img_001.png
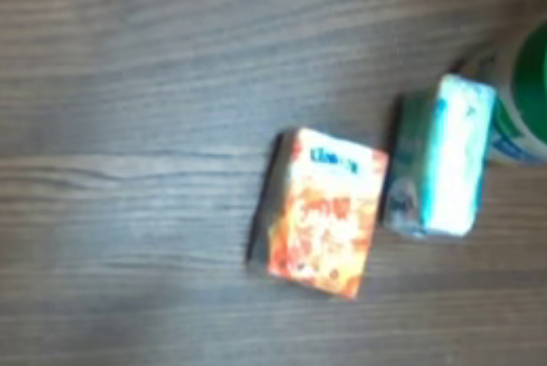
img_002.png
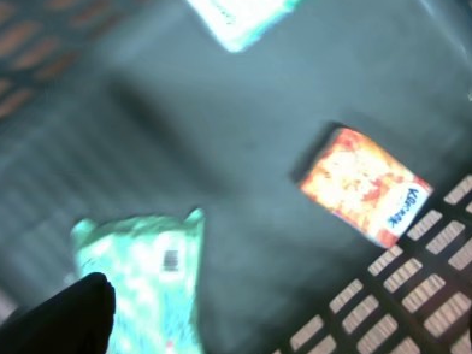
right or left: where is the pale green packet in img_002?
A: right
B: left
B
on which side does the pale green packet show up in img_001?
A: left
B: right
B
